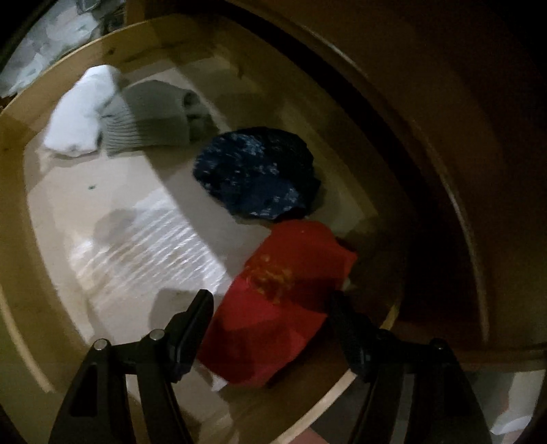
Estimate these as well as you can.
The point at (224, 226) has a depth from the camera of 15.2 centimeters.
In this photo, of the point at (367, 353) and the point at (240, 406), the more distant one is the point at (240, 406).
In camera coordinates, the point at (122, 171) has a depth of 13.1 centimeters.
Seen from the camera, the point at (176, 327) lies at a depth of 7.8 centimeters.
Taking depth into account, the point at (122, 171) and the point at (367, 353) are 19.3 centimeters apart.
